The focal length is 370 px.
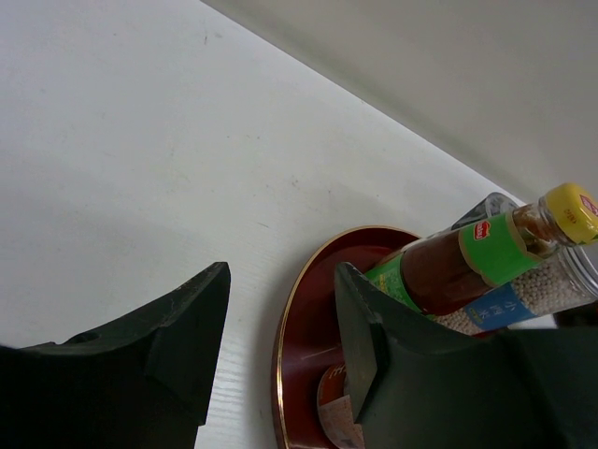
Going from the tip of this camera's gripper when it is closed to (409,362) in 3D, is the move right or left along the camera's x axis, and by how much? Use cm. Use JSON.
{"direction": "right", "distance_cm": 2.3}

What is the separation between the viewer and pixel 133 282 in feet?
0.789

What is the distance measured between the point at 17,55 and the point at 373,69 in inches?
16.21

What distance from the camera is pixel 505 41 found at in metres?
0.458

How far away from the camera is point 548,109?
0.530m

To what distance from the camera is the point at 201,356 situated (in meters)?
0.108

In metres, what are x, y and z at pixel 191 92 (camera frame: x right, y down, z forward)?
(-0.097, -0.132, 0.349)

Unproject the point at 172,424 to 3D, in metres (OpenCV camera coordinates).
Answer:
(-0.028, 0.045, 0.084)

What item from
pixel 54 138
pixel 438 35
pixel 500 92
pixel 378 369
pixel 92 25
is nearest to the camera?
pixel 378 369

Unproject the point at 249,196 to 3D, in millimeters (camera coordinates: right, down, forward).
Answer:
(-38, -29, 326)

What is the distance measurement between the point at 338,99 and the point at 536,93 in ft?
0.937

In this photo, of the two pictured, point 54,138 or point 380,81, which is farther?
point 380,81

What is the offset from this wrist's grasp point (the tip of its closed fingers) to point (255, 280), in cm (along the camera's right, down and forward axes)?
(-2.4, 2.3, 14.0)

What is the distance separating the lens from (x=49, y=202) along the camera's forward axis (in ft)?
0.776

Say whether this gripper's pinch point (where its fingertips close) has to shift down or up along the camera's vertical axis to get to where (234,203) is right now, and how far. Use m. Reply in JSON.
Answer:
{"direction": "up", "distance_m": 0.039}

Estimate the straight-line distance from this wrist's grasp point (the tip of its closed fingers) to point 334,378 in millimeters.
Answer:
138

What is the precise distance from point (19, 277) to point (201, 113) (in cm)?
20.5

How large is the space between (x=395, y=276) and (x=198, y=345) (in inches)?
7.11

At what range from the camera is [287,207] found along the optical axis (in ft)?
1.130

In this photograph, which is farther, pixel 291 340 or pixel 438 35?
pixel 438 35

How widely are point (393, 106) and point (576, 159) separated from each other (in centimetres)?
32.7

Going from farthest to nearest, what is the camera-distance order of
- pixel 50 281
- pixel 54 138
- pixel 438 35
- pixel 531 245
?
1. pixel 438 35
2. pixel 54 138
3. pixel 50 281
4. pixel 531 245

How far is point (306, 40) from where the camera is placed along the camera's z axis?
1.600 feet

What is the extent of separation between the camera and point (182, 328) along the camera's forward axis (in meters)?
0.091

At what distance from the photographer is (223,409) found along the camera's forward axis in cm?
23.3

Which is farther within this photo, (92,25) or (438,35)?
(438,35)

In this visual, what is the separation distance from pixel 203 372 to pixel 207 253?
0.570ft
